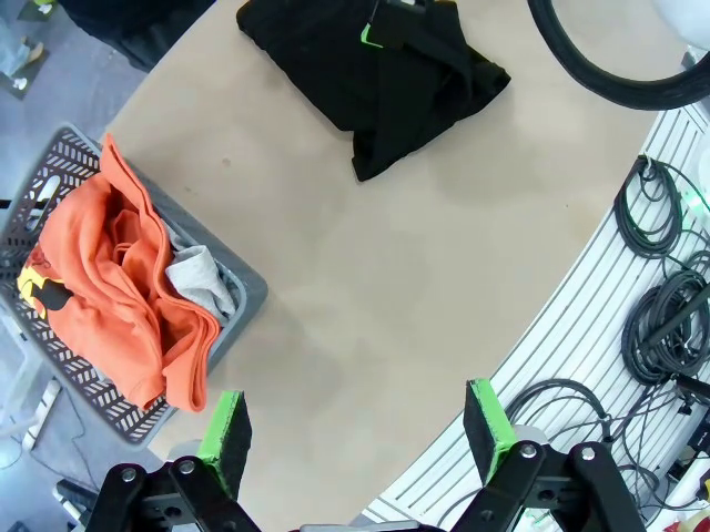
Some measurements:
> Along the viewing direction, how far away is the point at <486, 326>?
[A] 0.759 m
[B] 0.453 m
[B]
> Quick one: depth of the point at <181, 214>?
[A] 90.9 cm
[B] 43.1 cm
[B]
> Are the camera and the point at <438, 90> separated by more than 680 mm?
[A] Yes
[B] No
[B]
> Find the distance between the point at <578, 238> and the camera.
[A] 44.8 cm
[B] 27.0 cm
[A]
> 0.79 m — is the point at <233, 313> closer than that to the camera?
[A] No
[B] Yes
[B]
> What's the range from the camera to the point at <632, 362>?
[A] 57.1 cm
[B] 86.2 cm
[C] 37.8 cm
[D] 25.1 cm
[A]
